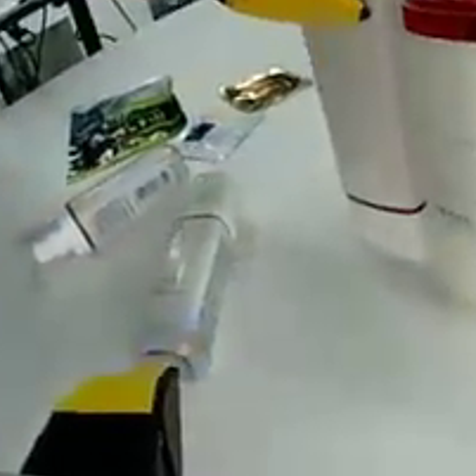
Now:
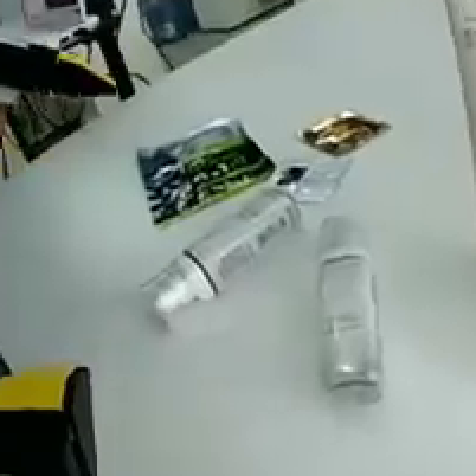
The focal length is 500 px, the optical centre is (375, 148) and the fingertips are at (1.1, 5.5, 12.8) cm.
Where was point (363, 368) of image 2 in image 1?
[175, 338]
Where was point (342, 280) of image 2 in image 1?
[187, 241]
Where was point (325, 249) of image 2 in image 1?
[186, 207]
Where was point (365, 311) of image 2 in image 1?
[198, 276]
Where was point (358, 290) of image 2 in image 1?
[199, 253]
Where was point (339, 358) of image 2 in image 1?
[154, 325]
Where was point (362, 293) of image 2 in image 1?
[201, 257]
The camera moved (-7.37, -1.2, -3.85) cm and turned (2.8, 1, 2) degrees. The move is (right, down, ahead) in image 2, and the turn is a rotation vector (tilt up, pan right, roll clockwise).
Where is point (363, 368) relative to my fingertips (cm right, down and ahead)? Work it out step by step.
Same point in image 1: (175, 338)
Lens distortion: too large to triangulate
Depth by eye ≈ 20.8 cm
Right of the camera ≈ -0.6 cm
Down from the camera ≈ 9.8 cm
Offset = (right, down, depth) − fingertips = (-0.6, 9.8, 20.8) − (1.1, 5.5, 12.8) = (-1.7, 4.3, 8.0) cm
Between the fingers? no
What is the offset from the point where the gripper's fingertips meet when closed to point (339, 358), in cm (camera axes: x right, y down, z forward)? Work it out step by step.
Same point in image 1: (154, 325)
Lens distortion: too large to triangulate
Depth by eye ≈ 21.5 cm
Right of the camera ≈ -1.7 cm
Down from the camera ≈ 9.7 cm
Offset = (right, down, depth) − fingertips = (-1.7, 9.7, 21.5) − (1.1, 5.5, 12.8) = (-2.8, 4.2, 8.7) cm
Between the fingers? no
